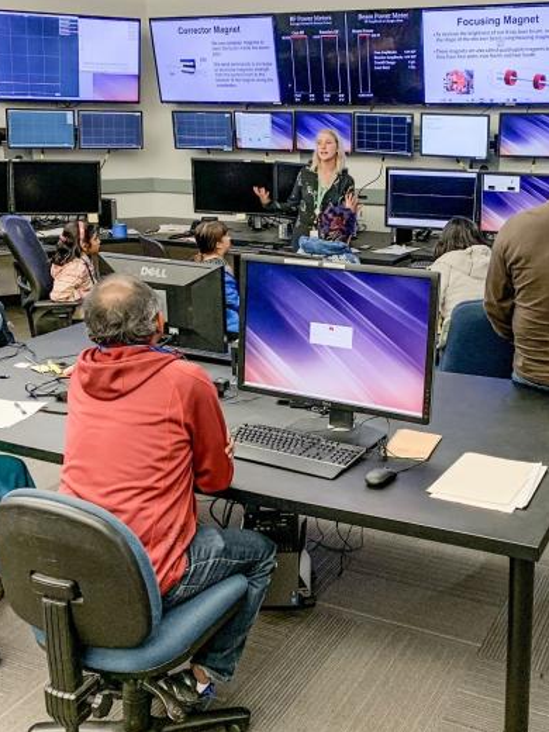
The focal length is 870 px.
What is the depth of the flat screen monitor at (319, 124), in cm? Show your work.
Edge pixels: (294, 132), (352, 132)
True size ≈ 38.2 cm
Apparent size = 352 - 294 = 58 px
Depth = focal length × true size / apparent size = 870 × 38.2 / 58 = 573.0 cm
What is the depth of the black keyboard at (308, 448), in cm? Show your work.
Edge pixels: (233, 431), (360, 460)
True size ≈ 31.1 cm
Apparent size = √((360 - 233)² + (460 - 431)²) = 130 px
Depth = focal length × true size / apparent size = 870 × 31.1 / 130 = 208.1 cm
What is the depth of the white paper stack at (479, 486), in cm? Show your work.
Edge pixels: (427, 492), (547, 468)
True size ≈ 26.5 cm
Apparent size = √((547 - 427)² + (492 - 468)²) = 122 px
Depth = focal length × true size / apparent size = 870 × 26.5 / 122 = 189.0 cm
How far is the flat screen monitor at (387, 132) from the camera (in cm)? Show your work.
Edge pixels: (353, 134), (413, 134)
True size ≈ 38.2 cm
Apparent size = 413 - 353 = 60 px
Depth = focal length × true size / apparent size = 870 × 38.2 / 60 = 553.9 cm
